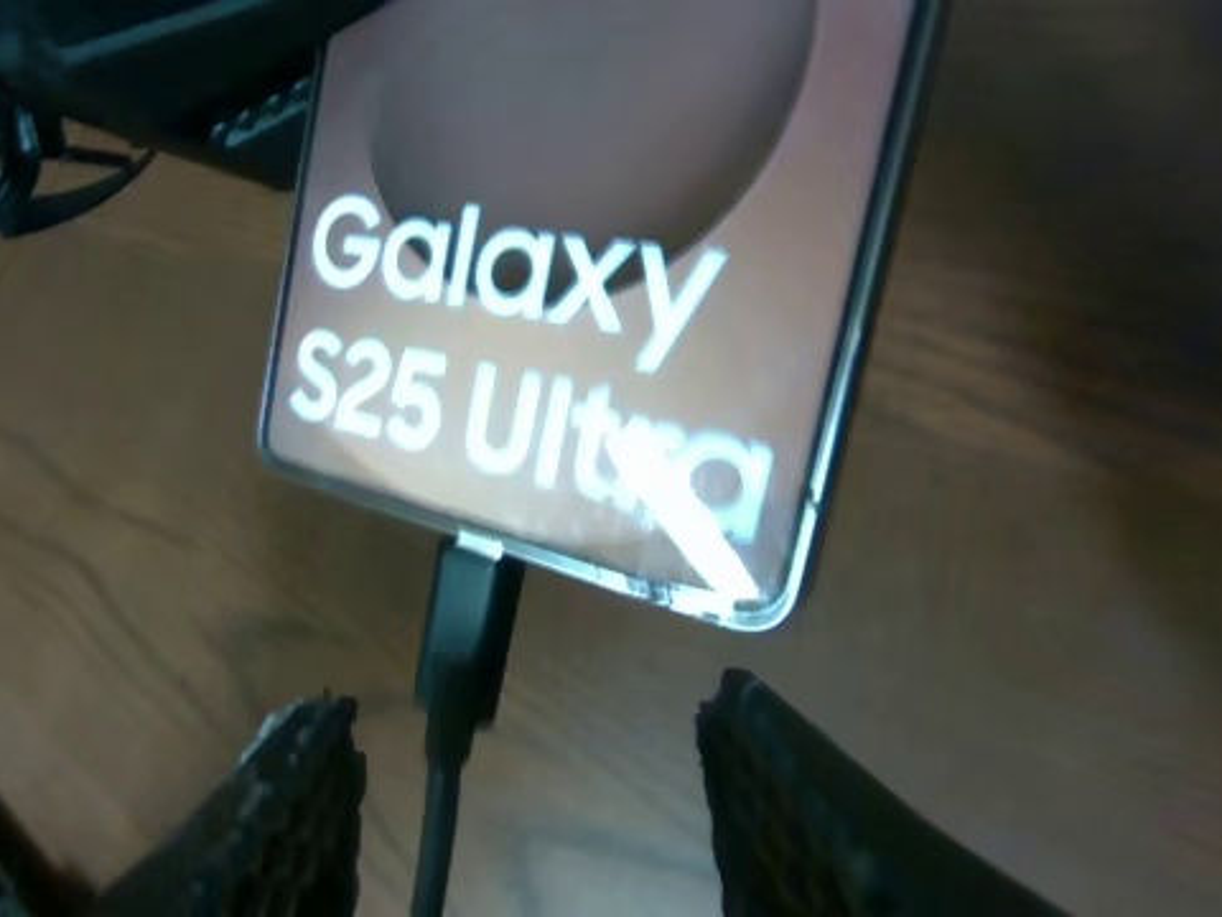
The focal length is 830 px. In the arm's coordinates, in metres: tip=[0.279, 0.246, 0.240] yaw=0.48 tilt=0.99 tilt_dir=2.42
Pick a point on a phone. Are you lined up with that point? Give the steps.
Phone: pixel (604, 169)
Spot straight below the gripper: (832, 833)
Gap right in the image: about 0.025 m, after correcting for the viewing angle (in raw pixels, the point is left of the landing spot)
Gap up in the image: about 0.057 m
Image right, in the arm's axes = (cos(yaw), sin(yaw)) = (cos(0.48), sin(0.48)) = (0.887, 0.462)
Image up, in the arm's axes = (-sin(yaw), cos(yaw)) = (-0.462, 0.887)
Move = gap right * image right + gap up * image up = 0.025 * (0.887, 0.462) + 0.057 * (-0.462, 0.887) = (-0.004, 0.062) m
Target = tip + move = (0.279, 0.246) + (-0.004, 0.062) = (0.275, 0.308) m
Length of the move = sqrt((-0.004)^2 + 0.062^2) = 0.062 m
Lined up (within 0.02 m)? 0.062 >= 0.02, so no
